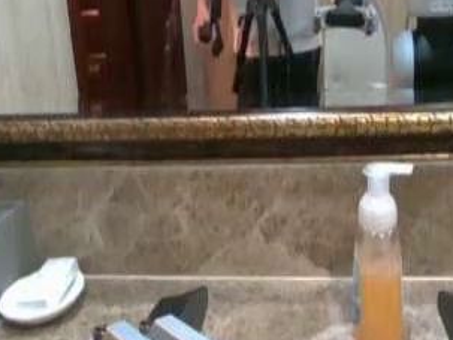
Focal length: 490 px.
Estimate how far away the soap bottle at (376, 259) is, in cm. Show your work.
Physical size ≈ 4.7 cm
Edge pixels: (355, 258), (401, 261)
Size in the image = sqrt((401 - 355)^2 + (261 - 258)^2) = 46 px
Depth = focal length * physical size / size in the image = 490 * 4.7 / 46 = 50.1 cm
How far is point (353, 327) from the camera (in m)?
0.526
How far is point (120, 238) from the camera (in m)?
0.638
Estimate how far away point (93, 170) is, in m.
0.626
